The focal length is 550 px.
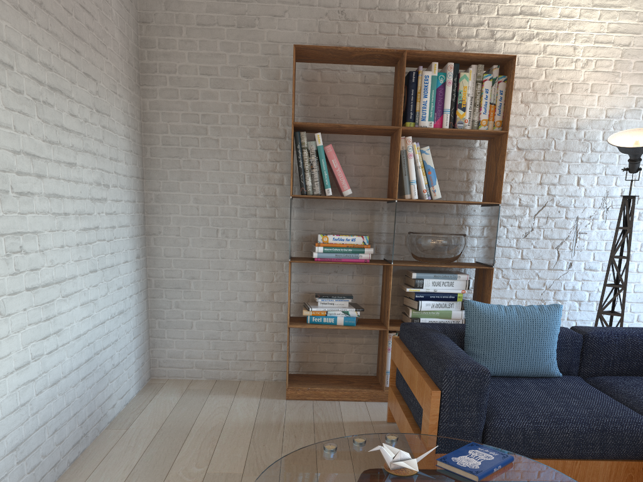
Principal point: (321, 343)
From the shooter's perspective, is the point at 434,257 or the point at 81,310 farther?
the point at 434,257

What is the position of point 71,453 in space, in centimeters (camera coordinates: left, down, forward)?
(121, 53, 264)

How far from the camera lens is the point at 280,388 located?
3910mm

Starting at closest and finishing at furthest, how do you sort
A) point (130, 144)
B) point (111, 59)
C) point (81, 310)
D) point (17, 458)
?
point (17, 458) → point (81, 310) → point (111, 59) → point (130, 144)

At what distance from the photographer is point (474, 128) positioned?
3.40m

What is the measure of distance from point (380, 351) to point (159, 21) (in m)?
2.59

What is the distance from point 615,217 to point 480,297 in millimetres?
1161

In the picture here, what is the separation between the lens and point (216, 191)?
375cm

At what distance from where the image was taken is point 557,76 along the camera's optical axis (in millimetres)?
3655

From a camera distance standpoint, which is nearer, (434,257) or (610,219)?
(434,257)

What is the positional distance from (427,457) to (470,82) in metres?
2.49

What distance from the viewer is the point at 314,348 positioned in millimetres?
4031

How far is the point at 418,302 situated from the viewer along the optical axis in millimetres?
3582

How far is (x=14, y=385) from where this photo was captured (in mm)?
2098

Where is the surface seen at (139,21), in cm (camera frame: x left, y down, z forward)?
(116, -206, 350)

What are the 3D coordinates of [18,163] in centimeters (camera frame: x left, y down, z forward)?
(115, -68, 208)

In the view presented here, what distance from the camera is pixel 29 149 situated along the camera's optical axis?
85.0 inches

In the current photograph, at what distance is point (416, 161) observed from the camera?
11.3ft

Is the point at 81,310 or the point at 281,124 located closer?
the point at 81,310

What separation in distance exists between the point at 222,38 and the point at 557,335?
2.78m

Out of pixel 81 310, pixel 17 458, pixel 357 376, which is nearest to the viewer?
pixel 17 458

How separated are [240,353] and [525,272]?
7.06 ft

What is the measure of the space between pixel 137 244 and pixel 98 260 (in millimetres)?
713
